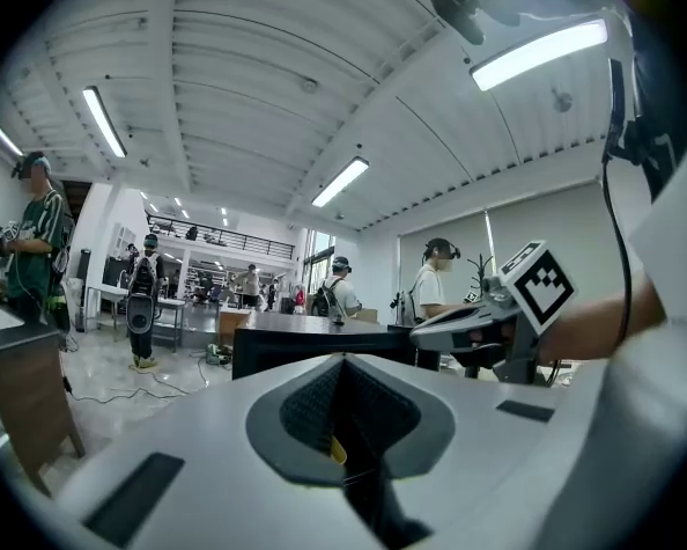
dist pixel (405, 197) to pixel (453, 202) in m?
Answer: 0.77
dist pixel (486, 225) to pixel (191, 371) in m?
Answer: 4.29
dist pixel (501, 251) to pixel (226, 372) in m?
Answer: 3.87
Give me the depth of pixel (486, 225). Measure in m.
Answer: 2.05
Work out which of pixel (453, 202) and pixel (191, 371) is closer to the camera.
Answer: pixel (191, 371)
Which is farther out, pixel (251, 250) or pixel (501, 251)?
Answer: pixel (251, 250)
